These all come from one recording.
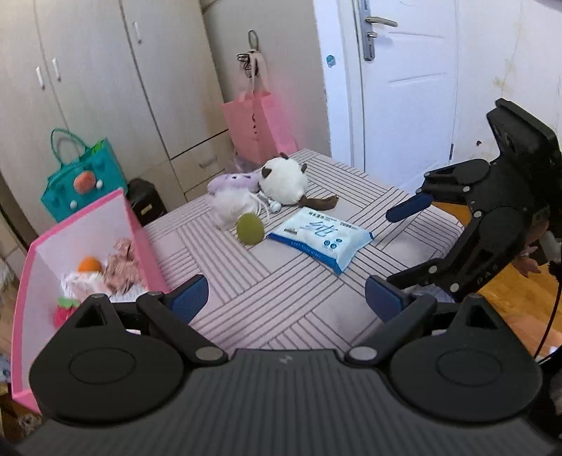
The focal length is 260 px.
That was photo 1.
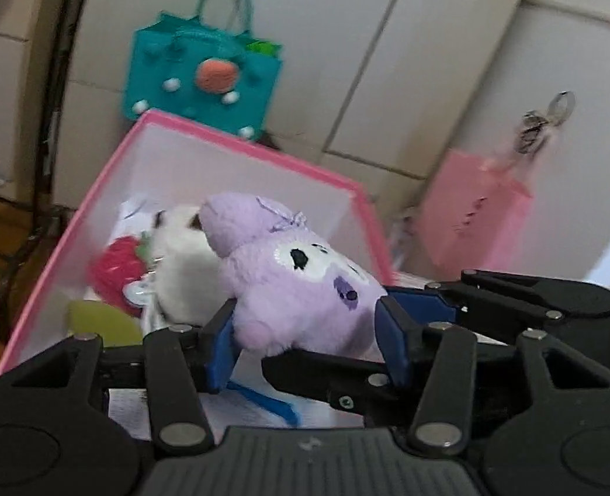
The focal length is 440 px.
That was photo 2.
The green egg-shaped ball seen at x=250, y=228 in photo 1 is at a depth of 36.3 centimeters.
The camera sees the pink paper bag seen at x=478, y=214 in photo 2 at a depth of 94.2 centimeters.
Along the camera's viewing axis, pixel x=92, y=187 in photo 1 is 70.2 centimeters out.
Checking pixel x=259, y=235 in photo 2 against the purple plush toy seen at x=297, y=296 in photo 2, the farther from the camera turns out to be pixel x=259, y=235 in photo 2.
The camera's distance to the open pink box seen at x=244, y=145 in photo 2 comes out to 36.2 centimeters.
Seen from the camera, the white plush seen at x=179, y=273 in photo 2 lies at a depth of 27.0 centimeters.
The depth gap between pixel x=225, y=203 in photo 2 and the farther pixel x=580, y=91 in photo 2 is 59.9 centimeters.
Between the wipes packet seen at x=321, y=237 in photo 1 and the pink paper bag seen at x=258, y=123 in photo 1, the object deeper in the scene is the pink paper bag.
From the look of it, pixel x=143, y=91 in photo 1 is 86.3 centimeters from the camera.
